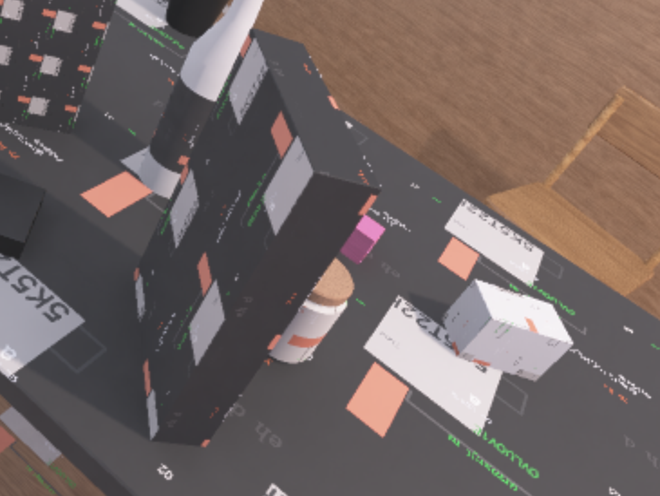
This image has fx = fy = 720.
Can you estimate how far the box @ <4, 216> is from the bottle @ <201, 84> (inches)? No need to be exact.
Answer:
10
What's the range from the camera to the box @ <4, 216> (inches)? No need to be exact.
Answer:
27
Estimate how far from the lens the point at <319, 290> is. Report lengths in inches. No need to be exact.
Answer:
28
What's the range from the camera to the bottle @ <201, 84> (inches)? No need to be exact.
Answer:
31
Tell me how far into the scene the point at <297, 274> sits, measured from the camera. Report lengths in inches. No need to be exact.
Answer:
20
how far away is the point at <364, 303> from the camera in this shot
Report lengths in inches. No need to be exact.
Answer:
36
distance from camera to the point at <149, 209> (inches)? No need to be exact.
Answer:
33
